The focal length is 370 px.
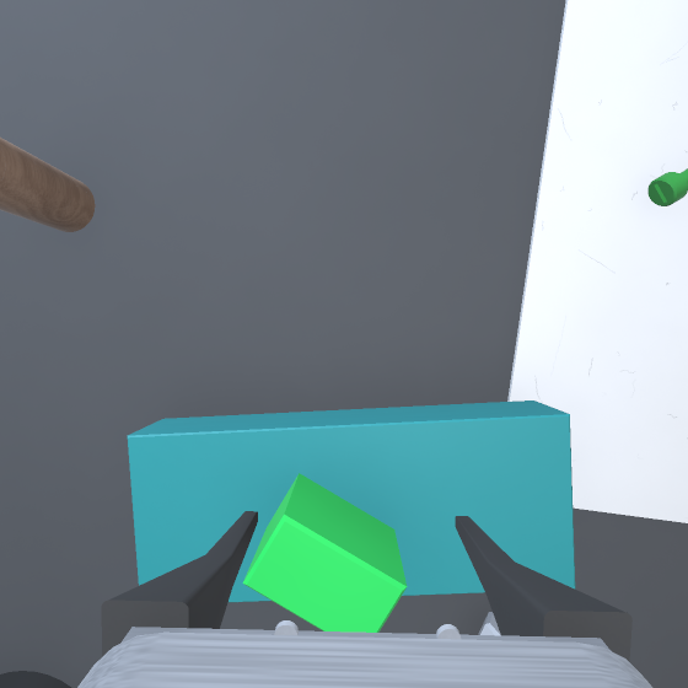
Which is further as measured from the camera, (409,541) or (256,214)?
(256,214)

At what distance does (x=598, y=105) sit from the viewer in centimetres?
19.3

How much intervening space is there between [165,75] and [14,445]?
0.222m

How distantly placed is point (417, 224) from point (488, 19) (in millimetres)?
113

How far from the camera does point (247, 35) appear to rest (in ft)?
0.647

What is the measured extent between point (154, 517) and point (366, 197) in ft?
0.628

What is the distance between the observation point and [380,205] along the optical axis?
0.653 ft

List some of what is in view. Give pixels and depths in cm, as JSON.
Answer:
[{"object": "bolt", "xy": [668, 188], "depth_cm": 18.1}, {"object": "box", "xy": [371, 472], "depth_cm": 16.8}, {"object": "block", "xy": [328, 562], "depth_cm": 12.9}]

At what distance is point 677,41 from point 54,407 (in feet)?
1.274

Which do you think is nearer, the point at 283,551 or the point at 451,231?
the point at 283,551

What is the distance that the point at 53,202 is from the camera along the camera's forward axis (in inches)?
6.95

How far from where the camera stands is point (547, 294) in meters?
0.197

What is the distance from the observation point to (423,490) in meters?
0.168

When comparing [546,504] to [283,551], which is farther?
[546,504]

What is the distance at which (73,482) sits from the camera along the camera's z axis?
20.8 centimetres

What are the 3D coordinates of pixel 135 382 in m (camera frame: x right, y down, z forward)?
(-0.117, 0.022, 0.206)

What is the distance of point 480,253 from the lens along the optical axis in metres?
0.199

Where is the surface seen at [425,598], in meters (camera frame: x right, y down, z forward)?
(0.046, 0.144, 0.207)
